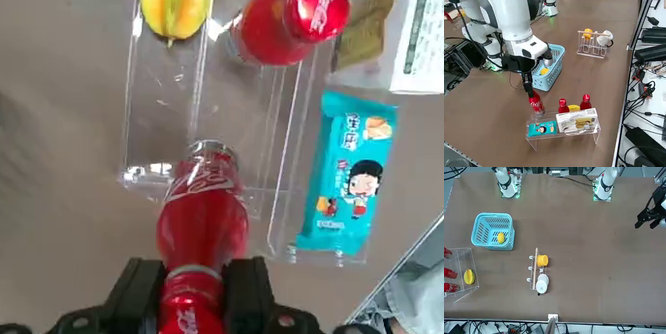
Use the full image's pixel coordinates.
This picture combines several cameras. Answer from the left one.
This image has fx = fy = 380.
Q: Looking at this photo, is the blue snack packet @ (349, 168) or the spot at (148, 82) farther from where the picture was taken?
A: The spot at (148, 82), by depth.
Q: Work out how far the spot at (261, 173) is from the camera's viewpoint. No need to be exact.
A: About 461 millimeters.
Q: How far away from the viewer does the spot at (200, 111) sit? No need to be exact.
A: 436 millimeters.
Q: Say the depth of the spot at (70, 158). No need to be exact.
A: Maybe 435 millimeters.
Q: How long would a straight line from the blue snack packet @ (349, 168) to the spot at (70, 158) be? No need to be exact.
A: Around 315 millimeters, point to point.
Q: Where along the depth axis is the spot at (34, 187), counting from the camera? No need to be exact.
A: Maybe 439 millimeters.
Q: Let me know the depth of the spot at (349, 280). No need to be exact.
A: The spot at (349, 280) sits about 513 millimeters away.
